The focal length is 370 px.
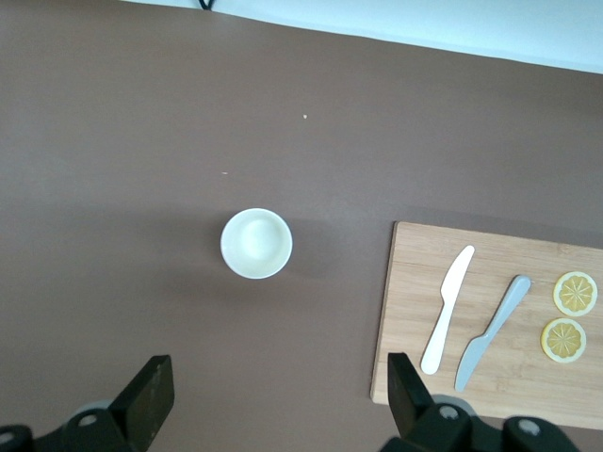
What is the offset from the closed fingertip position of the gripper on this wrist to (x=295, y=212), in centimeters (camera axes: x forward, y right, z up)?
(31.0, 0.0, 7.9)

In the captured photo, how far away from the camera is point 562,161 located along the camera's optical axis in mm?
483

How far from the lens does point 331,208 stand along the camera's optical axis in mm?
475

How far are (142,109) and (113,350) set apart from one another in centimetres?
31.3

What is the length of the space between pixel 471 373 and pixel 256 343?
282 mm

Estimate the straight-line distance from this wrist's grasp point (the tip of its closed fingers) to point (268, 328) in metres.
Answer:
0.320

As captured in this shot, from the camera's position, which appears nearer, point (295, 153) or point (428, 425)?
point (428, 425)

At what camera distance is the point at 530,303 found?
0.470 metres

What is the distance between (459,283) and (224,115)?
37.2cm

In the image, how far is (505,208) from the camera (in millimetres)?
482

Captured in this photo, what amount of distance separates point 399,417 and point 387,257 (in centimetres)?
35.7

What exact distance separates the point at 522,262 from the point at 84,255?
56.6 cm

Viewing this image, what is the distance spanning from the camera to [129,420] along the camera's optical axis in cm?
11.4

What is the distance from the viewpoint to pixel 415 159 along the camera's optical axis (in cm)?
47.8

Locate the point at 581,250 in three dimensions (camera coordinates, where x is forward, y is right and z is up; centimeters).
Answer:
(47.2, 36.4, -2.9)

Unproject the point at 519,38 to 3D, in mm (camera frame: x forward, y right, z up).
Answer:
(477, 285, 251)

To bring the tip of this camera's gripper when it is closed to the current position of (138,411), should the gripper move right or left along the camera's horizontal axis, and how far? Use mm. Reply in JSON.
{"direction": "left", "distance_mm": 43}

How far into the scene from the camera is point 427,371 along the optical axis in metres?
0.467

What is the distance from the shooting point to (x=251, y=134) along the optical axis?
1.545 feet

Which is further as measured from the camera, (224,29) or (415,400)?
(224,29)

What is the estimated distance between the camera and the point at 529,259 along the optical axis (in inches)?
18.49

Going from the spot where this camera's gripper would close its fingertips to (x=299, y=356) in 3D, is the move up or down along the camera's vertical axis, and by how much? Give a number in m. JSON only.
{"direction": "down", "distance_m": 0.109}

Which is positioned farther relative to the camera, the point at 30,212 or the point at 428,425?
the point at 30,212

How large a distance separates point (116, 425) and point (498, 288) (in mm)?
476

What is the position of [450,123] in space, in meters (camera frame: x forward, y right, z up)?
(0.479, 0.194, 0.137)
